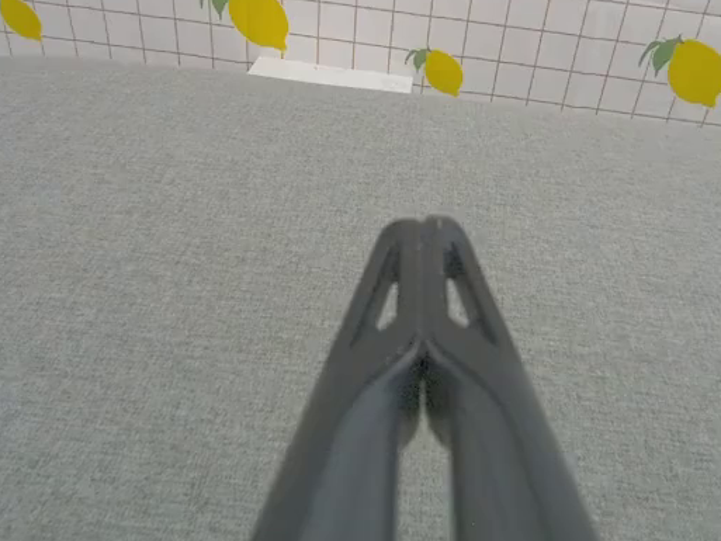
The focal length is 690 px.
Q: Compute the depth of the point at (702, 31) in camera coordinates. In centimeters, please. Number only.
A: 84.2
Q: For this image, determine the depth of the point at (704, 158). In centimeters, please. Number only.
A: 37.6
Q: If I'm looking through this camera, how far away is the point at (530, 201)? In centimeters, please. Number only.
A: 33.0
Q: Check which of the point at (430, 56) and the point at (654, 481) is farther from the camera.
A: point at (430, 56)
Q: When you look at this picture and think about how far things are from the camera, which would you say is nearer, the point at (548, 314) or the point at (135, 142)?
A: point at (548, 314)
Q: How far is the point at (704, 158) located from the point at (430, 56)? In centimeters, please. Number only.
A: 59.8
